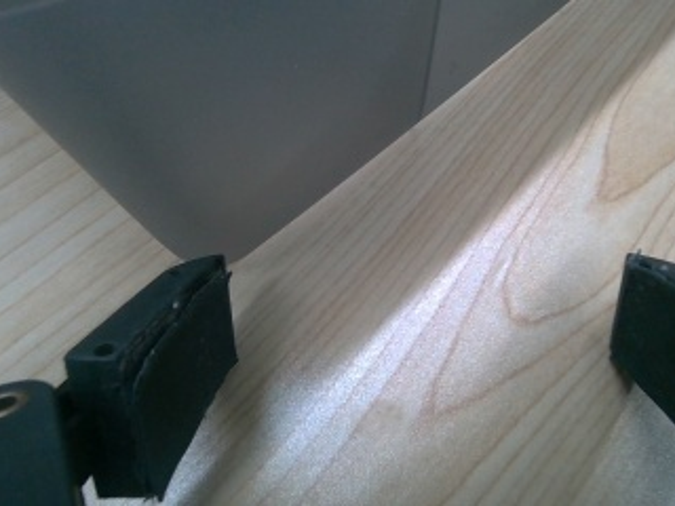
<question>What's the camera depth reading for the spot at pixel (671, 370) in cm? Reply in plain English.</question>
<answer>The distance from the camera to the spot at pixel (671, 370) is 6.9cm.</answer>
<question>Estimate the camera's range to the spot at pixel (368, 338). Give it in cm. Reply in plain English.</question>
<answer>The camera depth at the spot at pixel (368, 338) is 9.9cm.</answer>
<question>I'd like to know the distance between the spot at pixel (368, 338) and the spot at pixel (117, 431). Give it in cm. Reply in plain English.</question>
<answer>The distance of the spot at pixel (368, 338) from the spot at pixel (117, 431) is about 5.2cm.</answer>
<question>For this image, determine the depth of the spot at pixel (117, 431). Give it in cm. Reply in plain English.</question>
<answer>As far as I can tell, the spot at pixel (117, 431) is 6.1cm from the camera.</answer>
